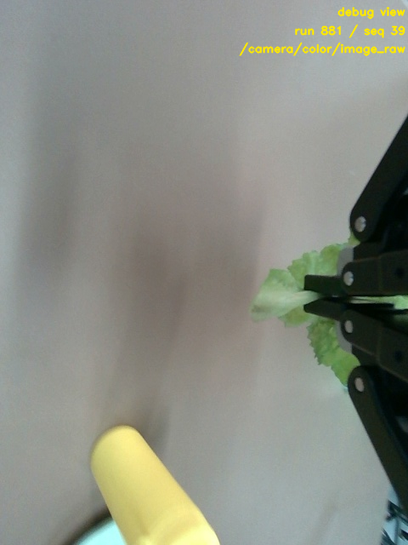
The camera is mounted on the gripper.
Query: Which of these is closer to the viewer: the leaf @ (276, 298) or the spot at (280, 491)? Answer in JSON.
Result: {"answer": "leaf @ (276, 298)"}
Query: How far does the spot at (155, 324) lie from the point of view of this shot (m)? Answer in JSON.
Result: {"answer_m": 0.396}
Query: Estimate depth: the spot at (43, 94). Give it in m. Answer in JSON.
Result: {"answer_m": 0.308}
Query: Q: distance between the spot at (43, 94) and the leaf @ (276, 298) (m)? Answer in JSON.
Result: {"answer_m": 0.301}
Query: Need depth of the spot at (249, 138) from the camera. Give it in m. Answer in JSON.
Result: {"answer_m": 0.450}
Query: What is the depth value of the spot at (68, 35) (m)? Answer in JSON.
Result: {"answer_m": 0.315}
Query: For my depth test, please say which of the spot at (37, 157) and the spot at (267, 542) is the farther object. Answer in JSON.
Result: {"answer": "spot at (267, 542)"}
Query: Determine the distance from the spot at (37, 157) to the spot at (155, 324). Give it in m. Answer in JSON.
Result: {"answer_m": 0.216}
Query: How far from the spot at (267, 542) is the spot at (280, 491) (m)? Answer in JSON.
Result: {"answer_m": 0.084}
